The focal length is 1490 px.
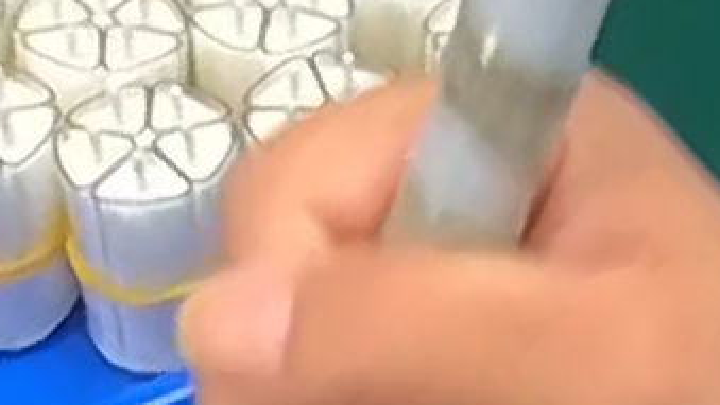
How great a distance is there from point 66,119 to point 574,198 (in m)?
0.163

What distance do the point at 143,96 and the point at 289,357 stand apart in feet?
0.533

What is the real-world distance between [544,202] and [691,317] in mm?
24

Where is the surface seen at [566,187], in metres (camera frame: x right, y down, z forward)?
(0.027, -0.002, 0.192)

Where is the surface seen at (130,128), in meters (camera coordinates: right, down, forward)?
(-0.049, -0.016, 0.324)

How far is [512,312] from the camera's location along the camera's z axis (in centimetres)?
17.7

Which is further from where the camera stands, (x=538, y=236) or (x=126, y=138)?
(x=126, y=138)

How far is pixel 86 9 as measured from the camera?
35.2 cm

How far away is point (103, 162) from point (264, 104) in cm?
3.8

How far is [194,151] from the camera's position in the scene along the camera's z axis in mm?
320

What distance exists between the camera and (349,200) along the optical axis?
0.196 m

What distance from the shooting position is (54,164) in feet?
1.042

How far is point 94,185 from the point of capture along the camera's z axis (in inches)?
12.20

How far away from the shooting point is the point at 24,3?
354 mm

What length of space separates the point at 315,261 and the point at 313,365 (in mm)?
15

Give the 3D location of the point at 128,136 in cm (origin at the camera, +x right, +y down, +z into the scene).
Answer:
(-4.9, -1.4, 32.2)

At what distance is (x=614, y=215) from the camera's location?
0.192m

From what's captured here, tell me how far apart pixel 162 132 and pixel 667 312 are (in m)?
0.161

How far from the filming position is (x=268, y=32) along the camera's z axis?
34.7 cm

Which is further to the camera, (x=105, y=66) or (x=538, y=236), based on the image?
(x=105, y=66)
